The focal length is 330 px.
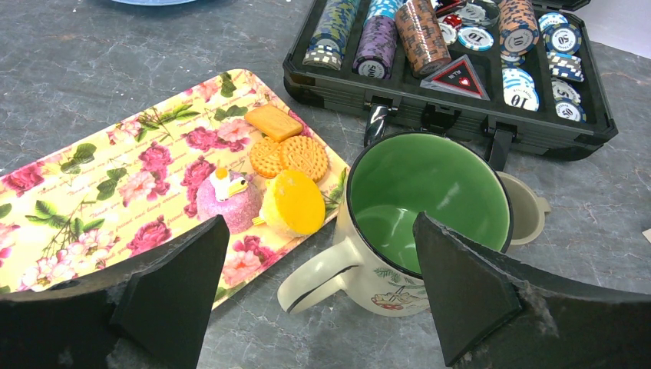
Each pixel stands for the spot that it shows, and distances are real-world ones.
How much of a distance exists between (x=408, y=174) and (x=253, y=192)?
0.425 ft

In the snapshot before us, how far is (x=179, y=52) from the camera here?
41.1cm

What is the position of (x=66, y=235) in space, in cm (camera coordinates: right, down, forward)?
(-21.9, 4.2, 27.9)

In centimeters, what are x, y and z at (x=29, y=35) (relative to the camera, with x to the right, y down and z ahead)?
(-36.7, -18.6, 41.1)

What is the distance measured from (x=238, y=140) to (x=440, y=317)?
274 millimetres

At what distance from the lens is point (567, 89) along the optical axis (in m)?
0.36

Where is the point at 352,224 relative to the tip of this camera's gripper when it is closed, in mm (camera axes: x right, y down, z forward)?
(18, 5, 35)

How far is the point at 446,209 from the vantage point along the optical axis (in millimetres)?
258

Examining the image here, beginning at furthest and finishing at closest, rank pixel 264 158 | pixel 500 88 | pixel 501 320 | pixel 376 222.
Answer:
1. pixel 500 88
2. pixel 264 158
3. pixel 376 222
4. pixel 501 320

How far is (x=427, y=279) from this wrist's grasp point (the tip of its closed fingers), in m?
0.05

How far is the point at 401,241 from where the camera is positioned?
0.949 feet

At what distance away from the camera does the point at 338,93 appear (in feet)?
1.11

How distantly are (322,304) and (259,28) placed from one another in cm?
36.6

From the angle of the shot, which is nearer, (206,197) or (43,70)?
(206,197)

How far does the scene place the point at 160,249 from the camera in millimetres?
103

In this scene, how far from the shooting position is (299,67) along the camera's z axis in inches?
13.13

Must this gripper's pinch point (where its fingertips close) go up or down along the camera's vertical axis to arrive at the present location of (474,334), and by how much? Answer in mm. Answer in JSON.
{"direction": "down", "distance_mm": 24}

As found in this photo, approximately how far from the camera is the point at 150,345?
0.273 feet

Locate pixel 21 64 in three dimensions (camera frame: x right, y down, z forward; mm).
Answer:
(-352, -140, 384)

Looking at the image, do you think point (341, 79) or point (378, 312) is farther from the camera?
point (341, 79)

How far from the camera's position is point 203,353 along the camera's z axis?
244 millimetres

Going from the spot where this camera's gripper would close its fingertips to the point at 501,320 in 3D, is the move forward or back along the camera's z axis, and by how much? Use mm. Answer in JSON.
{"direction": "back", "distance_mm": 73}

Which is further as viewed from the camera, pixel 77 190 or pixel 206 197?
pixel 77 190

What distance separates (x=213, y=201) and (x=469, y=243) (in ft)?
0.71

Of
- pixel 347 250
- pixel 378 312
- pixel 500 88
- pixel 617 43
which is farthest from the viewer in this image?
pixel 617 43

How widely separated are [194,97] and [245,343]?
256 mm

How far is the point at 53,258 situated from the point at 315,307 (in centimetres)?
21.7
